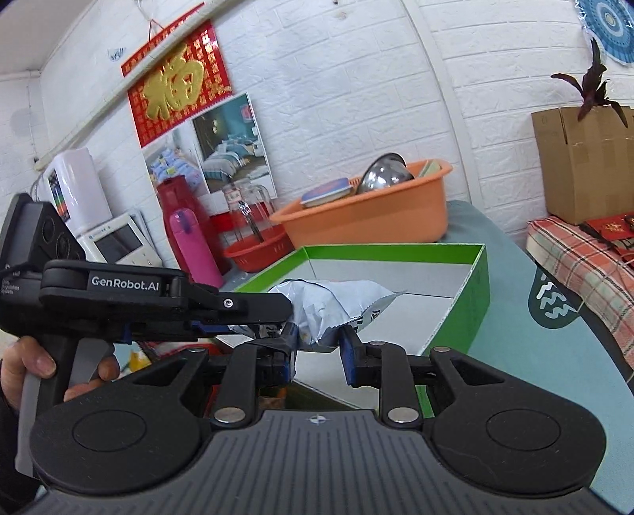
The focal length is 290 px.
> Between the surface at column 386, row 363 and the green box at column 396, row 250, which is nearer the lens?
The surface at column 386, row 363.
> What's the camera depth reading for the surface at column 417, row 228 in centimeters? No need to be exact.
About 44 centimetres.
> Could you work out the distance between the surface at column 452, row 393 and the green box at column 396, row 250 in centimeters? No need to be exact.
About 28 centimetres.
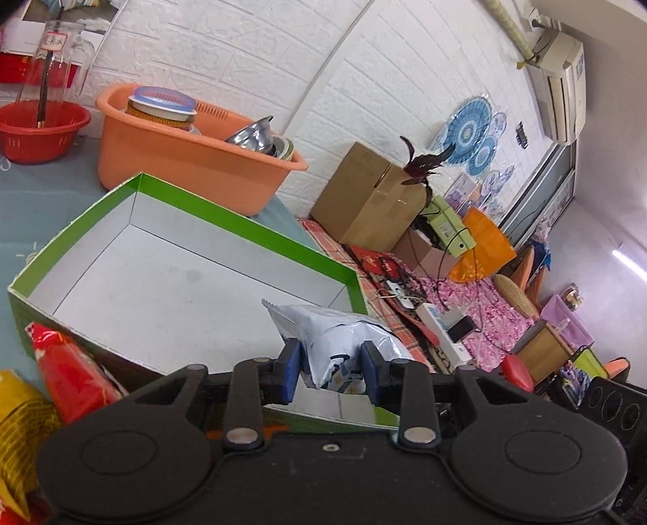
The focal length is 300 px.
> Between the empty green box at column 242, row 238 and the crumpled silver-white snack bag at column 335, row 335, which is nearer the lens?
The crumpled silver-white snack bag.
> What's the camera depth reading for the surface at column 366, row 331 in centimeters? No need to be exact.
About 16 centimetres.
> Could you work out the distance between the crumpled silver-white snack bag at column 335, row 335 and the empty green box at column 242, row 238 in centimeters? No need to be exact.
About 21 centimetres.
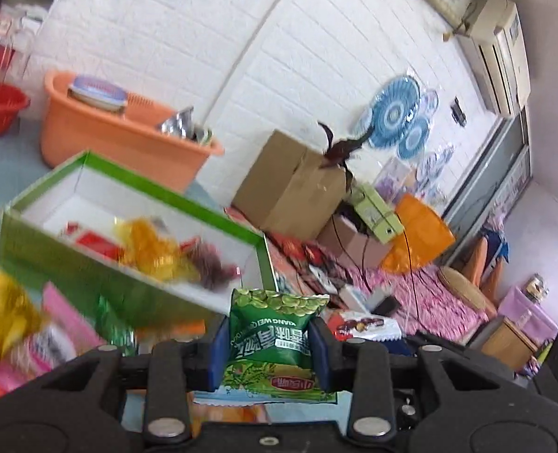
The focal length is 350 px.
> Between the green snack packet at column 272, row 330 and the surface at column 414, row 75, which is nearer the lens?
The green snack packet at column 272, row 330.
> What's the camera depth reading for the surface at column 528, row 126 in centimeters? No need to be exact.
About 203 centimetres.
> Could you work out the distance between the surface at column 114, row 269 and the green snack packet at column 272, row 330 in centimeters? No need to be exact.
About 17 centimetres.
